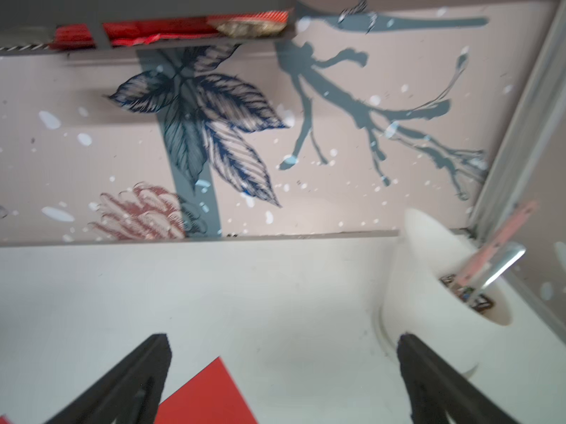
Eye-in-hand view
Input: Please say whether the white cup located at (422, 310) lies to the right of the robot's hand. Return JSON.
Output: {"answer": true}
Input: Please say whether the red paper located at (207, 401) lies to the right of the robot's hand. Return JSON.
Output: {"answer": false}
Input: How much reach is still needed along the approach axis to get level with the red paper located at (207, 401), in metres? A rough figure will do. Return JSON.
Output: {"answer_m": 0.09}
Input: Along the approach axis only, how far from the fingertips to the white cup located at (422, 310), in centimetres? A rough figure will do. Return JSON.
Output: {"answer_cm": 10}
